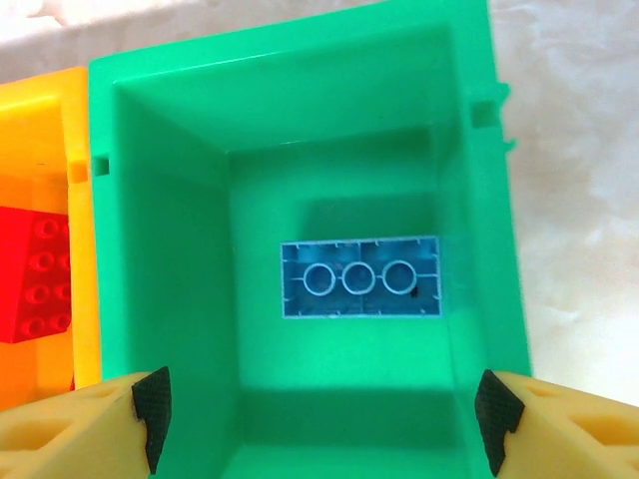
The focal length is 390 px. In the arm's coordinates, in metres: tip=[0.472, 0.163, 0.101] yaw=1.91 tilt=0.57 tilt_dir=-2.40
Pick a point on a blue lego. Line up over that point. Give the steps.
Blue lego: pixel (382, 276)
Where the gripper would land: (368, 334)
Gap right in the image ~ 0.009 m
Gap up in the image ~ 0.026 m
Image right, in the arm's axes = (cos(yaw), sin(yaw)) = (cos(1.91), sin(1.91)) = (-0.333, 0.943)
Image up, in the arm's axes = (-sin(yaw), cos(yaw)) = (-0.943, -0.333)
Move = gap right * image right + gap up * image up = 0.009 * (-0.333, 0.943) + 0.026 * (-0.943, -0.333) = (-0.028, 0.000) m
New position = tip + move = (0.472, 0.163) + (-0.028, 0.000) = (0.444, 0.163) m
Length of the move = sqrt((-0.028)**2 + 0.000**2) = 0.028 m
Already lined up (within 0.02 m)? 0.028 >= 0.02, so no
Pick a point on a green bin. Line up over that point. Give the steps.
Green bin: pixel (342, 125)
Where the gripper would land: (368, 334)
Gap right in the image ~ -0.008 m
Gap up in the image ~ 0.092 m
Image right, in the arm's axes = (cos(yaw), sin(yaw)) = (cos(1.91), sin(1.91)) = (-0.333, 0.943)
Image up, in the arm's axes = (-sin(yaw), cos(yaw)) = (-0.943, -0.333)
Move = gap right * image right + gap up * image up = -0.008 * (-0.333, 0.943) + 0.092 * (-0.943, -0.333) = (-0.084, -0.038) m
New position = tip + move = (0.472, 0.163) + (-0.084, -0.038) = (0.388, 0.125) m
Length of the move = sqrt((-0.084)**2 + (-0.038)**2) = 0.092 m
Already lined up (within 0.02 m)? 0.092 >= 0.02, so no
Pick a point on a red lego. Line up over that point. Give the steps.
Red lego: pixel (34, 239)
Where the gripper would land: (368, 334)
Gap right in the image ~ -0.156 m
Gap up in the image ~ 0.045 m
Image right, in the arm's axes = (cos(yaw), sin(yaw)) = (cos(1.91), sin(1.91)) = (-0.333, 0.943)
Image up, in the arm's axes = (-sin(yaw), cos(yaw)) = (-0.943, -0.333)
Move = gap right * image right + gap up * image up = -0.156 * (-0.333, 0.943) + 0.045 * (-0.943, -0.333) = (0.010, -0.162) m
New position = tip + move = (0.472, 0.163) + (0.010, -0.162) = (0.482, 0.001) m
Length of the move = sqrt(0.010**2 + (-0.162)**2) = 0.162 m
Already lined up (within 0.02 m)? 0.162 >= 0.02, so no
